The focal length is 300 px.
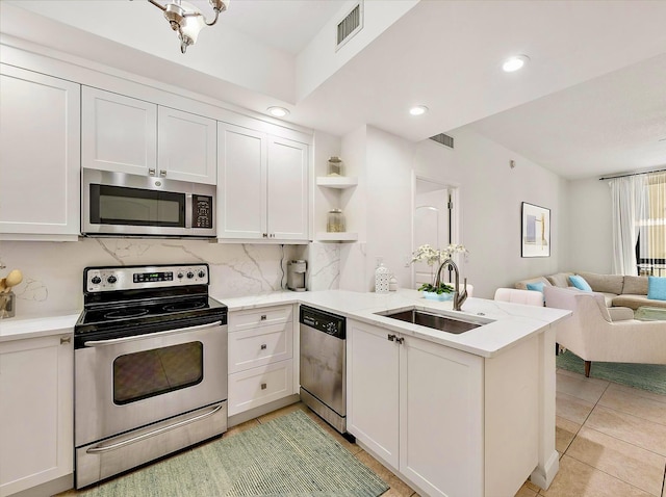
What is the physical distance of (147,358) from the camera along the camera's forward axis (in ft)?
5.90

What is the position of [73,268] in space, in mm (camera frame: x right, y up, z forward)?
(-1744, -136, 2020)

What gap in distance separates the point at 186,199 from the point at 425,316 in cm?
190

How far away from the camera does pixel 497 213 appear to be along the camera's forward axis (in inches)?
173

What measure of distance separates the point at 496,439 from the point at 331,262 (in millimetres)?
1939

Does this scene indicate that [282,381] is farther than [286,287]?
No

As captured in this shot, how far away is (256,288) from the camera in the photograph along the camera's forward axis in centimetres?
281

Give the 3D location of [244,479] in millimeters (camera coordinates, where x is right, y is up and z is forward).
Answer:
(-501, -1303, 1691)

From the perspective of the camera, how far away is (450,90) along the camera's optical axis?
218cm

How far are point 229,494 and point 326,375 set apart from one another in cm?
85

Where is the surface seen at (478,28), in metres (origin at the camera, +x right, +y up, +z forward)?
(0.75, 1.13, 1.55)

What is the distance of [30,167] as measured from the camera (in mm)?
1692

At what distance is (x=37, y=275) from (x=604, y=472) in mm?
3669

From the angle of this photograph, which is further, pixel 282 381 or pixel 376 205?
pixel 376 205

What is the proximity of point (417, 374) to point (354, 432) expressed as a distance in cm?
75

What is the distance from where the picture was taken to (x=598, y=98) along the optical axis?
3.04 meters

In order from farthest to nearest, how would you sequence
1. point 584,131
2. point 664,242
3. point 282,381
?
point 664,242 > point 584,131 > point 282,381

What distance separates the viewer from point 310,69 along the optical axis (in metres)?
2.24

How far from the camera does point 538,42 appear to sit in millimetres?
1647

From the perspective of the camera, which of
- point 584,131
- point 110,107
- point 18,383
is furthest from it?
point 584,131

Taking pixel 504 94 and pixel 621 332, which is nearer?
pixel 504 94

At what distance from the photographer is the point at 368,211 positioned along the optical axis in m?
2.78

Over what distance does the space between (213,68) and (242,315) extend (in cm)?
172
